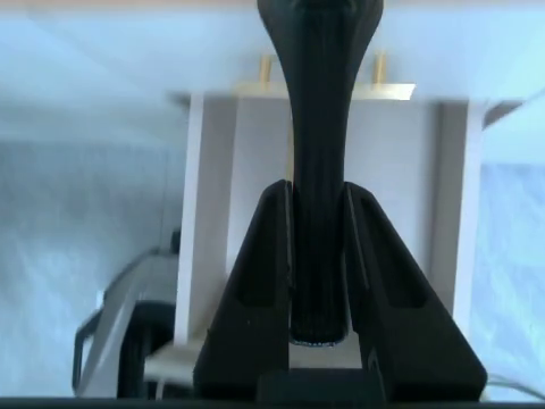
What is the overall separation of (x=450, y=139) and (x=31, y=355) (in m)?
1.274

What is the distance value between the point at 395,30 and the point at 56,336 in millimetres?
1237

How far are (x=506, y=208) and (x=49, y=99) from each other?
0.876 meters

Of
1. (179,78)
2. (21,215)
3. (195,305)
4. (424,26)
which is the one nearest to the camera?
(424,26)

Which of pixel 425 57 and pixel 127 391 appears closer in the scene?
pixel 425 57

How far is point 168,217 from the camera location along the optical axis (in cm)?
99.3

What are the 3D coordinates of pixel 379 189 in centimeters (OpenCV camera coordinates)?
(15.6, -2.2, 53.1)

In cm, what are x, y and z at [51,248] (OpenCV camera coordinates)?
(-63.0, 12.5, 108.4)

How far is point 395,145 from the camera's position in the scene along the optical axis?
523mm

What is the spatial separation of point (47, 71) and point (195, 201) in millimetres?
194

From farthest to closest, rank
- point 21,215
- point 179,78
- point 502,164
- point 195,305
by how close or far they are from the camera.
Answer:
point 21,215, point 502,164, point 195,305, point 179,78

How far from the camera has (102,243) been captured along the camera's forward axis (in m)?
1.044

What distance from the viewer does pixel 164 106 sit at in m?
0.466

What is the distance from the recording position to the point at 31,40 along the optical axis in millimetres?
270

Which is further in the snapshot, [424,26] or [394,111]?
[394,111]

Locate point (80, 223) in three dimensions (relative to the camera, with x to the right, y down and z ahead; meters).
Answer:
(-0.537, 0.052, 1.059)

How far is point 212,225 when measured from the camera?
0.511 meters

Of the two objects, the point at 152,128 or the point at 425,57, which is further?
the point at 152,128

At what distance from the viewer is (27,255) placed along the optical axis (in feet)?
3.611

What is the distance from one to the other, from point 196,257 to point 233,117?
205 millimetres

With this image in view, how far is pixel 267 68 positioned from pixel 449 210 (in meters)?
0.295

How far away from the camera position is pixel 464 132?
39.5 cm

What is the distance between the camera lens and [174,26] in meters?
0.231
